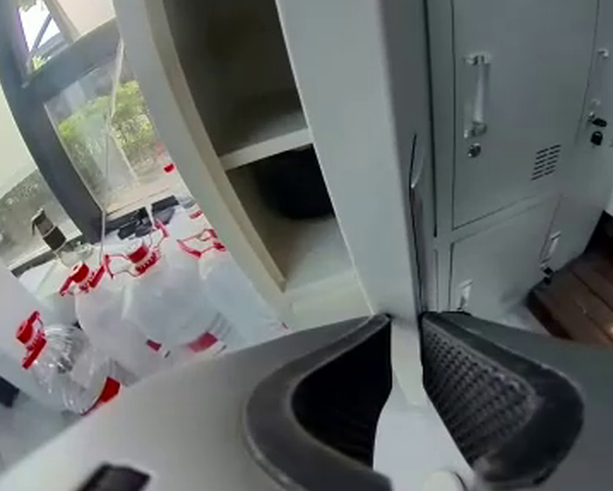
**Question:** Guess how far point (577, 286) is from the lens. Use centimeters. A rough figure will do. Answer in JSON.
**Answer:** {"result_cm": 52}

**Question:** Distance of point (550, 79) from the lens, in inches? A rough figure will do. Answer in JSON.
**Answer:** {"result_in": 8}

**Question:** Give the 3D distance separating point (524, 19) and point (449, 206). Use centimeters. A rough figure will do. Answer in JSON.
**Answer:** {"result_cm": 29}

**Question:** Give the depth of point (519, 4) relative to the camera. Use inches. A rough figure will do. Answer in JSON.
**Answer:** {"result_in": 6}

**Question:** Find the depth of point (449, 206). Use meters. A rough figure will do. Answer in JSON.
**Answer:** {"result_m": 0.35}

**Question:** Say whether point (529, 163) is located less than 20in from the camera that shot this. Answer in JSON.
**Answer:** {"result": true}

